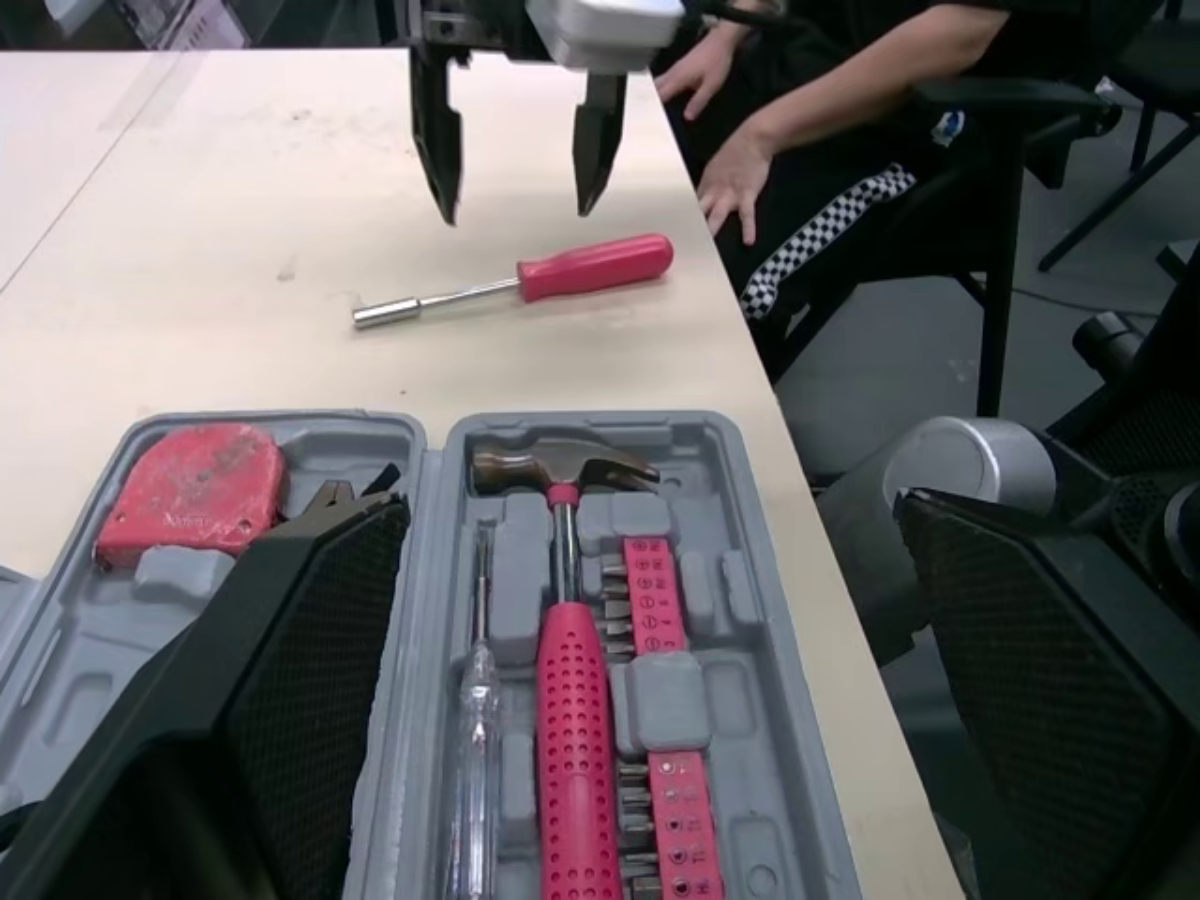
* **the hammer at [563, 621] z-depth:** 23.9 cm
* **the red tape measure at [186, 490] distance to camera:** 27.1 cm
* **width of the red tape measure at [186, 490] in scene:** 5.8 cm
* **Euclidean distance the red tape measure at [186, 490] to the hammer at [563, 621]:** 14.8 cm
